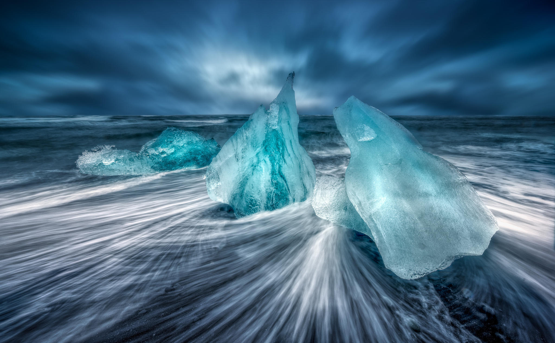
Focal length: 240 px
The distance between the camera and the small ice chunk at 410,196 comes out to 44.8 inches.
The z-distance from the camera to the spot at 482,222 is 42.9 inches.
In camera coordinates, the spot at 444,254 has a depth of 40.1 inches.
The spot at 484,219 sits 43.2 inches from the camera.
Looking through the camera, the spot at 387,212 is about 44.1 inches away.
